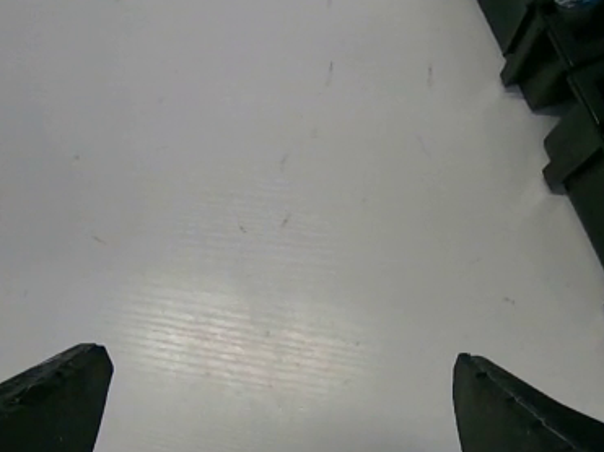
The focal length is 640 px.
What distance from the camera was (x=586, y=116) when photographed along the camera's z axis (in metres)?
0.33

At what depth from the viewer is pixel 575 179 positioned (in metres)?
0.38

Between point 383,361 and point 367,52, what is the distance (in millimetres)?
200

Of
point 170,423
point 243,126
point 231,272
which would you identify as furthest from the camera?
point 243,126

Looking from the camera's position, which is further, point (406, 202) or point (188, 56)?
point (188, 56)

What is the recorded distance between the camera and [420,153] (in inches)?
16.09

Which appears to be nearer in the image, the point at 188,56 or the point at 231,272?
the point at 231,272

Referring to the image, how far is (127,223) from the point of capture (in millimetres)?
402

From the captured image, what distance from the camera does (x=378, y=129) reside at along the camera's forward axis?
1.358 ft

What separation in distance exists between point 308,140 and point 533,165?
14.1cm

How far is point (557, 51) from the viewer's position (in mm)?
340

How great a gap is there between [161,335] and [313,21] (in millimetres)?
226

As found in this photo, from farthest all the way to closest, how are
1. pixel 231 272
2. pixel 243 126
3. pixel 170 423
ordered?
1. pixel 243 126
2. pixel 231 272
3. pixel 170 423

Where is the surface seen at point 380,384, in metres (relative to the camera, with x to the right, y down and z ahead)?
(0.046, 0.094, 0.370)

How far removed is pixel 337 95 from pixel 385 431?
21.3 cm

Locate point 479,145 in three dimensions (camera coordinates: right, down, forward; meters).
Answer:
(0.112, -0.050, 0.409)

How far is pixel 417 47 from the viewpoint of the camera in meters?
0.43

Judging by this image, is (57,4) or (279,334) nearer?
(279,334)

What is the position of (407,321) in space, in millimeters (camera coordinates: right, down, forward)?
(63, 57, 380)

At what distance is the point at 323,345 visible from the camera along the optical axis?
378 mm

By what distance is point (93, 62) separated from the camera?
0.43m

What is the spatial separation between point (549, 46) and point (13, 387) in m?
0.33

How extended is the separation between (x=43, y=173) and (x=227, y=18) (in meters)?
0.16
